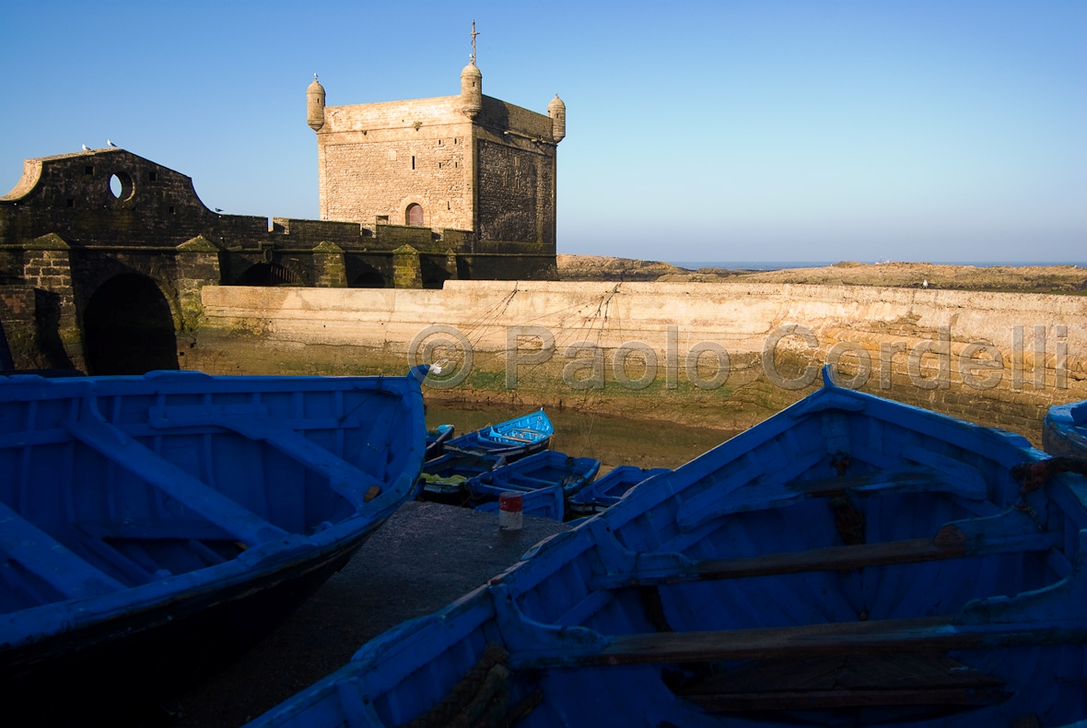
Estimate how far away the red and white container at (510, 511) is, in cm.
652.0
